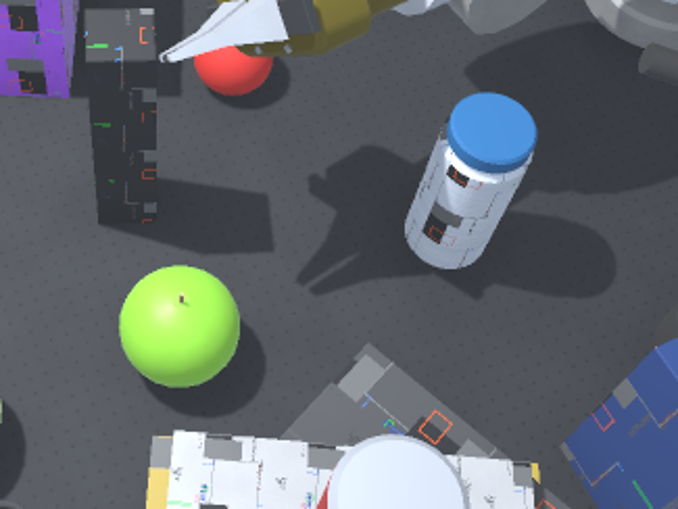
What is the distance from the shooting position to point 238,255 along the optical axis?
0.80 m

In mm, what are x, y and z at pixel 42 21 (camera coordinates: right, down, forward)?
(-211, -166, 761)

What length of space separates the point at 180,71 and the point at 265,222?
0.15 m

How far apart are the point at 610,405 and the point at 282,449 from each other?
201 millimetres

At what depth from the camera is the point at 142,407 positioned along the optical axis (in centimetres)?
73.2

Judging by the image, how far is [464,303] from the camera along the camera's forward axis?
0.81 metres

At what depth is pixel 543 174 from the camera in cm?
87.2

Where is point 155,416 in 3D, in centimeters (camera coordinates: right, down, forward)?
(-12.2, 10.8, 73.1)

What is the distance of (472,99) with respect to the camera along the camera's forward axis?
2.345ft

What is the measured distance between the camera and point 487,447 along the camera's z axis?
683 millimetres

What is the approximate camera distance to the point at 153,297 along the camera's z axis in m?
0.69

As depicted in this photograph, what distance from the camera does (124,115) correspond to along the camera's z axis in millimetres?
678
